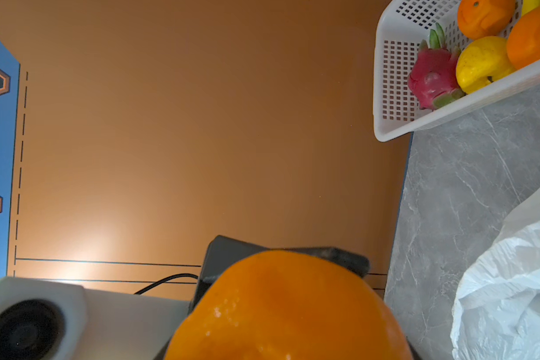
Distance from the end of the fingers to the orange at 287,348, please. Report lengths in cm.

3.9

